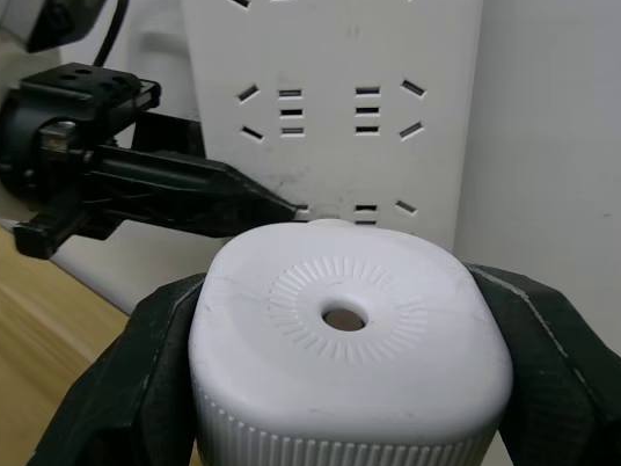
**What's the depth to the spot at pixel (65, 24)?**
About 14.1cm from the camera.

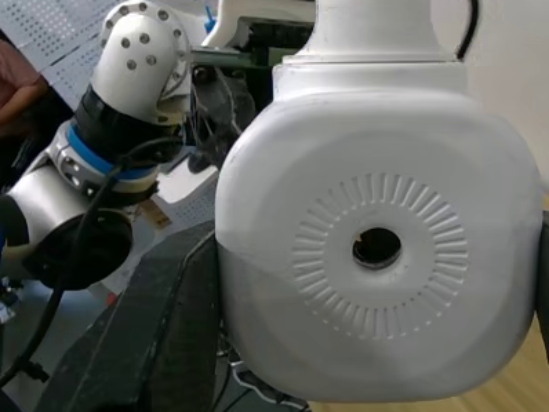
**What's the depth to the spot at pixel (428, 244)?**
About 8.9cm from the camera.

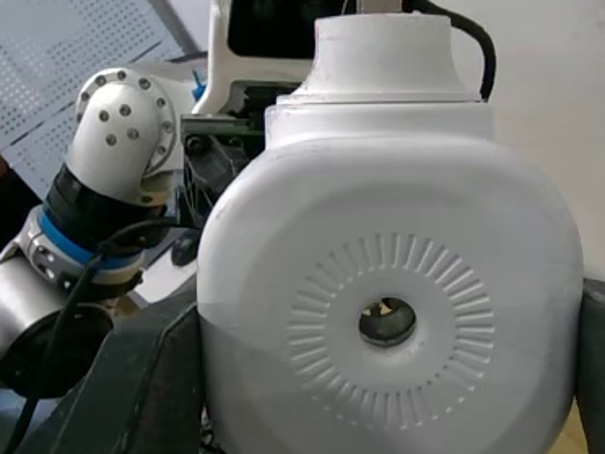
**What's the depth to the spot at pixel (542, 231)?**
About 8.8cm from the camera.

